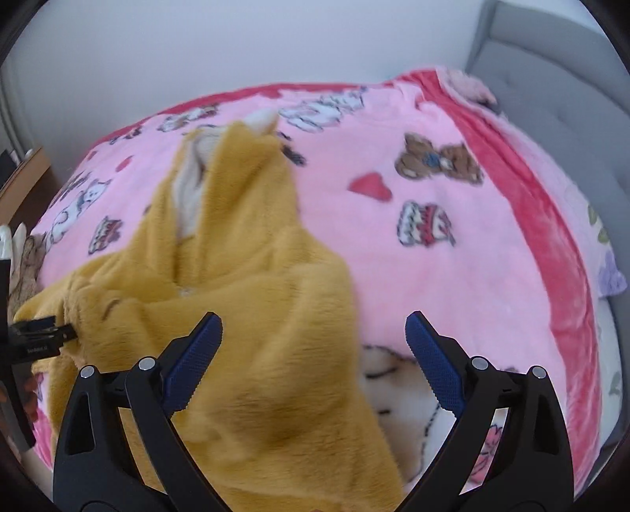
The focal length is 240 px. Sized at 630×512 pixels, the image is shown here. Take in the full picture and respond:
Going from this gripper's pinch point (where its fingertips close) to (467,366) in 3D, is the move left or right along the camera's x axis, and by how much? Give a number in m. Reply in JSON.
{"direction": "right", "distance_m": 0.052}

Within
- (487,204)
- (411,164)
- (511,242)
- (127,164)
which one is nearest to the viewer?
(511,242)

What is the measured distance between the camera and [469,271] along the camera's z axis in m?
0.283

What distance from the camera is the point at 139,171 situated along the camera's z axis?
1.671 ft

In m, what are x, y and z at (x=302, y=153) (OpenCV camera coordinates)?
(-0.017, -0.198, 0.475)

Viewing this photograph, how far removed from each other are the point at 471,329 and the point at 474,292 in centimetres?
5.4

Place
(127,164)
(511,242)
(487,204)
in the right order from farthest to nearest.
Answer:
(127,164)
(487,204)
(511,242)

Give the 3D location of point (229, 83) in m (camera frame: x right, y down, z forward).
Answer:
(-0.368, -0.745, 0.858)

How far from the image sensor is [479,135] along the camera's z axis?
0.436 metres

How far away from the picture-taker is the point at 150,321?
0.612 ft

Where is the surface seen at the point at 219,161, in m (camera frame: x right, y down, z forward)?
(-0.120, -0.114, 0.288)

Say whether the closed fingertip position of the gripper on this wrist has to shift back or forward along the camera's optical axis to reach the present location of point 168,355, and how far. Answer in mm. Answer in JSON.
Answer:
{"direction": "back", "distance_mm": 58}

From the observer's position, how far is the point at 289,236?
280mm

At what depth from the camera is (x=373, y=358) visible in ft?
0.747

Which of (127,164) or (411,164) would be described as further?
(127,164)

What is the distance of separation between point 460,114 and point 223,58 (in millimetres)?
962

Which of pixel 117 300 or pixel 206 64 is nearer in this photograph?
pixel 117 300

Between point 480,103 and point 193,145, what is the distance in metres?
0.941

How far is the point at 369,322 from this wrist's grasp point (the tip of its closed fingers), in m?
0.147

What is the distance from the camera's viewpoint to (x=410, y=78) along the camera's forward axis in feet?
2.202

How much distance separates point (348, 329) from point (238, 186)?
9.06 inches

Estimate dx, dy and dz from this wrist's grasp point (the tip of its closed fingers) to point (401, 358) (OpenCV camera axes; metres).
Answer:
(0.095, 0.081, 0.095)

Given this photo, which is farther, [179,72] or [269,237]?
[179,72]

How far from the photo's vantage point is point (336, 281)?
8.06 inches

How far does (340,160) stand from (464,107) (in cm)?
42.6

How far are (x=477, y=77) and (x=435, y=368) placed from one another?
121.9 centimetres

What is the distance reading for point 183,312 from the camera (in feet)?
0.661
